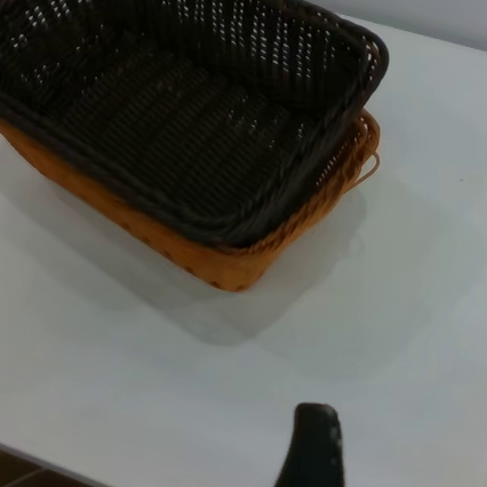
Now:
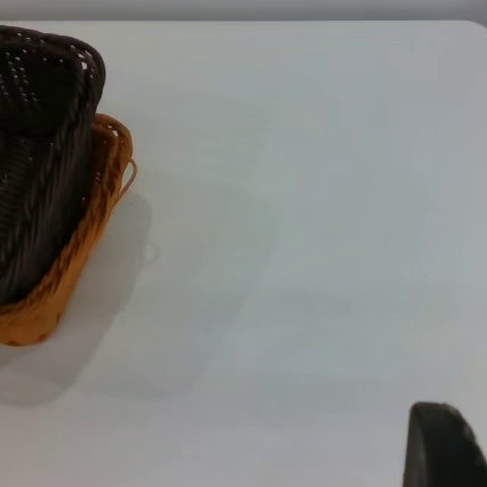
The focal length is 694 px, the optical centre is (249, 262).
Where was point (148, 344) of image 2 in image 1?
[330, 328]
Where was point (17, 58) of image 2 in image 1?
[309, 35]
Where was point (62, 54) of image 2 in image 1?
[352, 41]
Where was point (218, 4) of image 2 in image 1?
out of view
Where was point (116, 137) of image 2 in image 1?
[365, 130]
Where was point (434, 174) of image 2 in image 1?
out of view
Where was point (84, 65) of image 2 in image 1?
[369, 56]
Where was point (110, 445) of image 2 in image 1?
[271, 404]
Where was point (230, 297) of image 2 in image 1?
[420, 313]
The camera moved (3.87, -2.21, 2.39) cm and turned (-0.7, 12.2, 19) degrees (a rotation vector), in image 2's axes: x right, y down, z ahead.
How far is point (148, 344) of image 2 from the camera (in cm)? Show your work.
In image 1: (330, 328)
Lens distortion: small
Corrected for the turn = (330, 328) rotated by (0.7, -12.2, -19) degrees = (200, 314)
Parallax in x = 200 - 148 = 52 px
Pixels from centre = 200 - 249 = -49 px
Depth = (focal length * move right - pixels from centre * move ahead) / parallax = (694 * 3.87 - (-49) * 2.39) / 52 = (2685.78 - (-117.11)) / 52 = 2802.89 / 52 = 53.9 cm
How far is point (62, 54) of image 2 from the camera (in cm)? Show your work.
In image 1: (352, 41)
Lens distortion: small
Corrected for the turn = (352, 41) rotated by (0.7, -12.2, -19) degrees = (127, 34)
Parallax in x = 127 - 62 = 65 px
Pixels from centre = 127 - 249 = -122 px
Depth = (focal length * move right - pixels from centre * move ahead) / parallax = (694 * 3.87 - (-122) * 2.39) / 65 = (2685.78 - (-291.58)) / 65 = 2977.36 / 65 = 45.8 cm
